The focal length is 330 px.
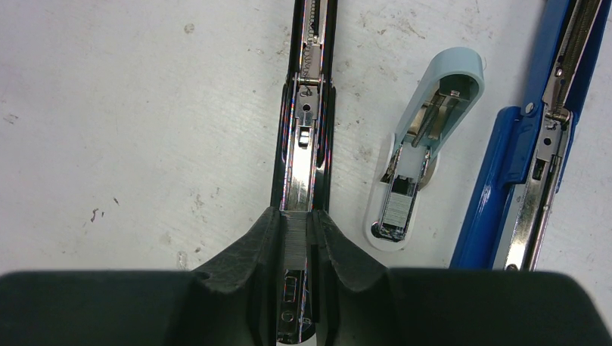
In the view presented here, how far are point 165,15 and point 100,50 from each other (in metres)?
0.05

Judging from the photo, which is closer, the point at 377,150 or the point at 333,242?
the point at 333,242

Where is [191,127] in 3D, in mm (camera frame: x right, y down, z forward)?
(-71, -28, 202)

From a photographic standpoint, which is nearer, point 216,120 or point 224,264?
point 224,264

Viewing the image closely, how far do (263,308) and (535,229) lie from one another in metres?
0.16

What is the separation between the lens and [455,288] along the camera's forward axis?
3.2 cm

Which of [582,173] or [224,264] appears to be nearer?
[224,264]

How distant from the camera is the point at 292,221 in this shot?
0.15 metres

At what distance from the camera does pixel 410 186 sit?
0.18 meters

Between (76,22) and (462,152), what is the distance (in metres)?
0.26

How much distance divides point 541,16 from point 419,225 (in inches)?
5.88

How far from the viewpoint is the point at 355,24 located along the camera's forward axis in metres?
0.20

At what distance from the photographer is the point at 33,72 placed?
0.678 ft

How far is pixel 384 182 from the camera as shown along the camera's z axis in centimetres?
18.3

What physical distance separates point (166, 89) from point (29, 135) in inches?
3.65

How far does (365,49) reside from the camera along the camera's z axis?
0.20 m

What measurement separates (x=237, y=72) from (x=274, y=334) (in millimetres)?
154

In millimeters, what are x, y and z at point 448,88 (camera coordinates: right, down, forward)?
(59, -35, 136)

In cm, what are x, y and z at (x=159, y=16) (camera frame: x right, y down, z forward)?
(-9.3, -10.0, 20.7)

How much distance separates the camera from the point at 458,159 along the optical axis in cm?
19.7

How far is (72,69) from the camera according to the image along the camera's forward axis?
206 mm
